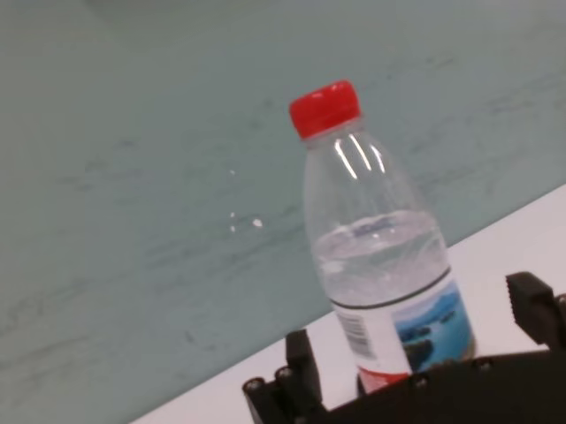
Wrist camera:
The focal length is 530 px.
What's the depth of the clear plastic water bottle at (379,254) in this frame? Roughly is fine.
9 inches or so.

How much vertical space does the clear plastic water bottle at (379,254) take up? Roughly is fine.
It's 9 inches tall.

